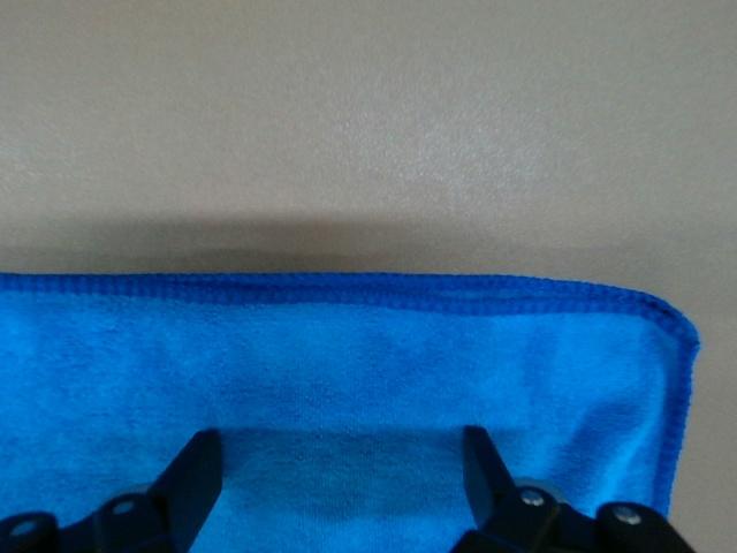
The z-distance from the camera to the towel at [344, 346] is 0.144 metres.
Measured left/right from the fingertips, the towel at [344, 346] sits 0.002 metres right.
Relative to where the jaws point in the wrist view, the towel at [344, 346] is 0.040 metres up.
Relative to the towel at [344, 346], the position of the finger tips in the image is lower.
